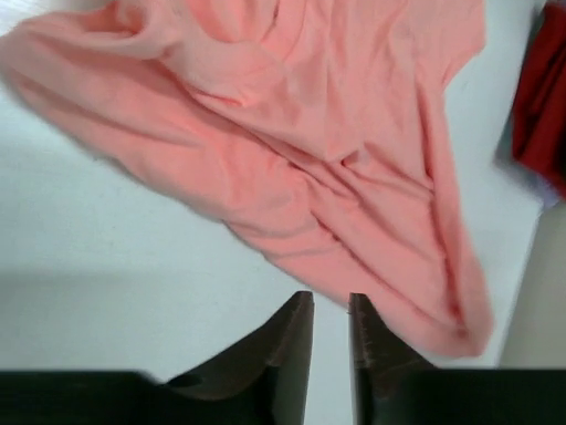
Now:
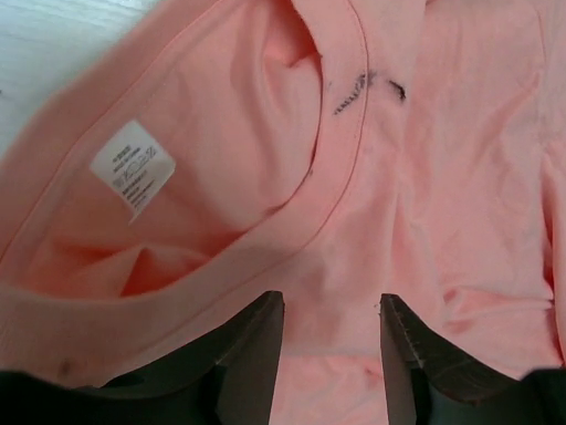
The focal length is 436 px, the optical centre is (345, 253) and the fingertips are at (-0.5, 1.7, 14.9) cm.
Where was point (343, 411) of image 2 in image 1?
[290, 229]
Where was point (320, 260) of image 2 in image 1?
[284, 74]
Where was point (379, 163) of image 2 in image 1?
[316, 31]
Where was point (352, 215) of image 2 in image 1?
[300, 61]
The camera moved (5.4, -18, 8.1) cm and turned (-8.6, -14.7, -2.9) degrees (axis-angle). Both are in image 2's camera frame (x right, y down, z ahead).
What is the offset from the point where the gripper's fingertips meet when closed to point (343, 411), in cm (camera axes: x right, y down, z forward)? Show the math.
In image 1: (290, 229)
Lens distortion: small
Without the rotation = (290, 229) rotated by (8.6, 14.7, 2.9) degrees = (406, 162)
Parallax in y = 162 - 411 = -249 px
Pixels from centre = 162 - 253 = -91 px
Depth = (focal length · move down - pixels from centre · move ahead) / parallax = (436 · (-18) - (-91) · 8.1) / (-249) = (-7848 - (-737.1)) / (-249) = -7110.9 / (-249) = 28.6 cm
Right of the camera = (x - centre x) · depth / focal length = (343 - 345) · 28.6 / 436 = -0.1 cm
Down from the camera = (y - centre y) · depth / focal length = (411 - 253) · 28.6 / 436 = 10.4 cm
From the fingertips = (right, down, depth) - fingertips = (-0.1, 10.4, 28.6) - (-0.5, 1.7, 14.9) = (0.4, 8.7, 13.7) cm
If I closed now, would that point be between the fingertips? no
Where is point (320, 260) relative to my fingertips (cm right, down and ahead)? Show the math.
In image 1: (284, 74)
Lens distortion: small
Without the rotation = (284, 74) rotated by (8.6, 14.7, 2.9) degrees = (408, -9)
Parallax in y = -9 - 260 = -269 px
Pixels from centre = -9 - 253 = -262 px
Depth = (focal length · move down - pixels from centre · move ahead) / parallax = (436 · (-18) - (-262) · 8.1) / (-269) = (-7848 - (-2122.2)) / (-269) = -5725.8 / (-269) = 21.3 cm
Right of the camera = (x - centre x) · depth / focal length = (320 - 345) · 21.3 / 436 = -1.2 cm
Down from the camera = (y - centre y) · depth / focal length = (260 - 253) · 21.3 / 436 = 0.3 cm
From the fingertips = (right, down, depth) - fingertips = (-1.2, 0.3, 21.3) - (-0.5, 1.7, 14.9) = (-0.7, -1.4, 6.4) cm
If I closed now, would that point be between the fingertips? no
